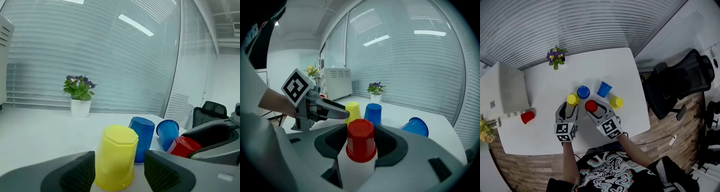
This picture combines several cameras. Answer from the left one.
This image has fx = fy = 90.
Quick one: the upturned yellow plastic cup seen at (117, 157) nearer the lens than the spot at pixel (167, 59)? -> Yes
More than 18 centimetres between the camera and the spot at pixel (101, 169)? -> No
